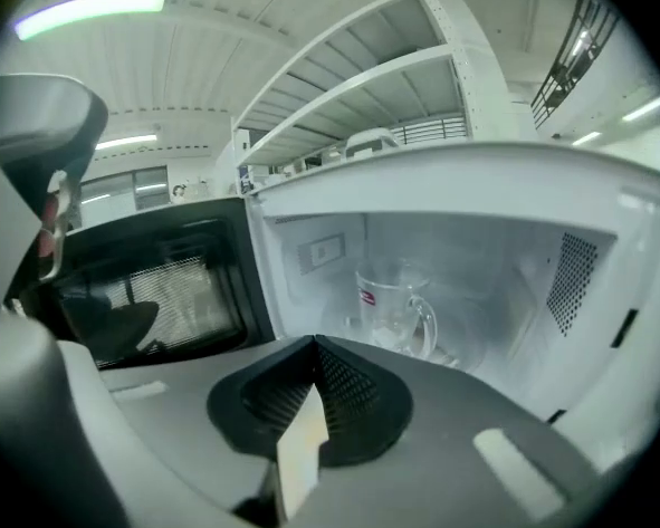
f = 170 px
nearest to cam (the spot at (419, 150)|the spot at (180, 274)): spot at (419, 150)
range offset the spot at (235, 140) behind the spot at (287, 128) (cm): 56.2
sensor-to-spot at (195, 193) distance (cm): 312.4
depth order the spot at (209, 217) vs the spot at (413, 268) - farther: spot at (413, 268)
